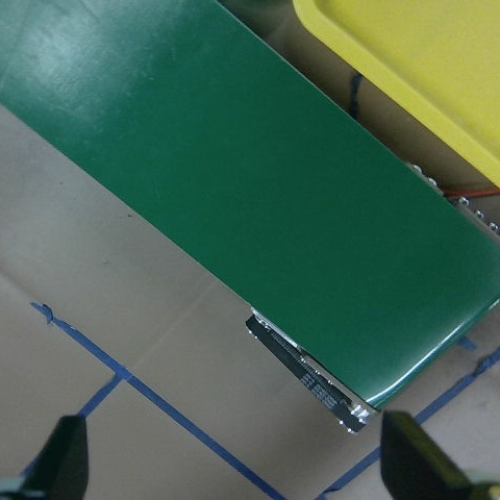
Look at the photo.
- fingertip-to-yellow tray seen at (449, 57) lateral offset: Right by 7.2 inches.
- the yellow tray vertical alignment error from the gripper axis, hand camera: Up by 7.3 inches.
- fingertip plane to the yellow tray: 8.9 inches.
